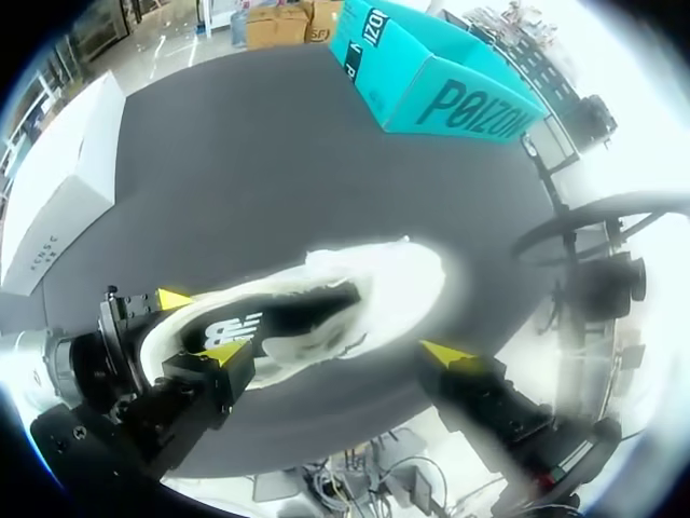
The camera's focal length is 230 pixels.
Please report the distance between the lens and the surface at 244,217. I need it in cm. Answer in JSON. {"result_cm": 24.0}
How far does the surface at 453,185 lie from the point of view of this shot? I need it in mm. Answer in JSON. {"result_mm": 320}
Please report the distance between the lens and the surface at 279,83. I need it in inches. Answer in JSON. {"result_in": 11.3}
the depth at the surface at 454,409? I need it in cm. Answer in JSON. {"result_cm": 6.3}
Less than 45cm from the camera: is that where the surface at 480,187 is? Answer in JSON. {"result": true}
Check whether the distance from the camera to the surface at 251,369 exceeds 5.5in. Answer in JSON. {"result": false}
